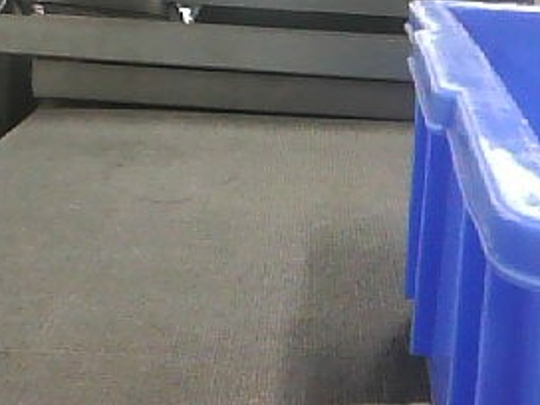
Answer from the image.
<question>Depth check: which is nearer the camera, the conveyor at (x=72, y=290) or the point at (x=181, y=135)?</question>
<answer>the conveyor at (x=72, y=290)</answer>
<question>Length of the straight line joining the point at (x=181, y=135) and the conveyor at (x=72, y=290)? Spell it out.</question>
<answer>thirty-five centimetres</answer>
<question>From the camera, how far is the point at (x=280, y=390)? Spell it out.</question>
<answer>forty-seven centimetres</answer>
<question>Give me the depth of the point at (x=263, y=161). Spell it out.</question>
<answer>eighty-four centimetres</answer>
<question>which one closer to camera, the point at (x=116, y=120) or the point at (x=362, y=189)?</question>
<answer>the point at (x=362, y=189)</answer>
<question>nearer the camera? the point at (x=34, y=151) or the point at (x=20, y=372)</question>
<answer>the point at (x=20, y=372)</answer>
